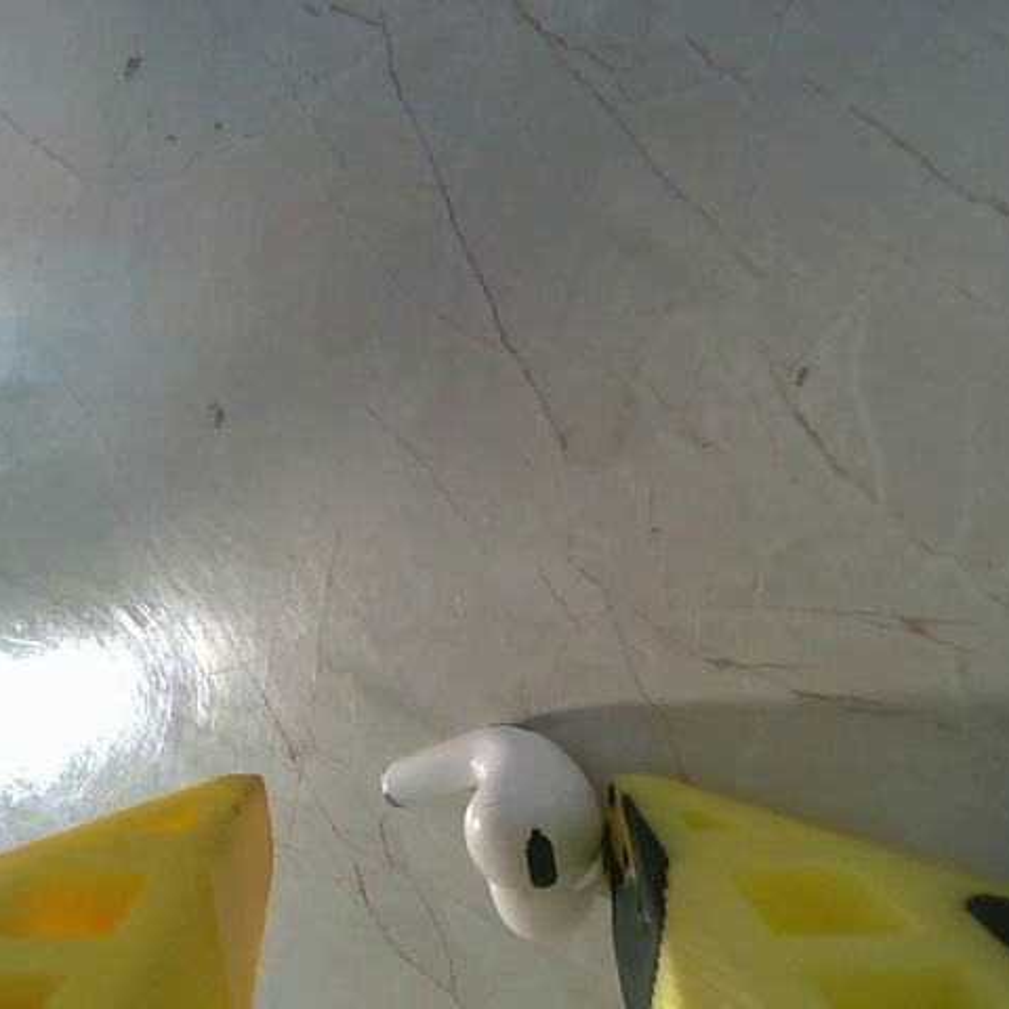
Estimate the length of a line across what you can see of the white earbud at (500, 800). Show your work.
Physical size ≈ 2.4 cm
Edges: (445, 742), (586, 890)
Size in pixels = √((586 − 445)² + (890 − 742)²) = 204 px
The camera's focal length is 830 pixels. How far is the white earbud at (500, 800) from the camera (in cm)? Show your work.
Depth = focal length × physical size ÷ size in pixels = 830 × 2.4 ÷ 204 = 9.8 cm
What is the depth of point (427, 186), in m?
0.10
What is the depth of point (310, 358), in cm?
11.7
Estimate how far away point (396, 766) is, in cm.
11.4
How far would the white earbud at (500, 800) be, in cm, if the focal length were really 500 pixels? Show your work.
Depth = focal length × physical size ÷ size in pixels = 500 × 2.4 ÷ 204 = 5.9 cm
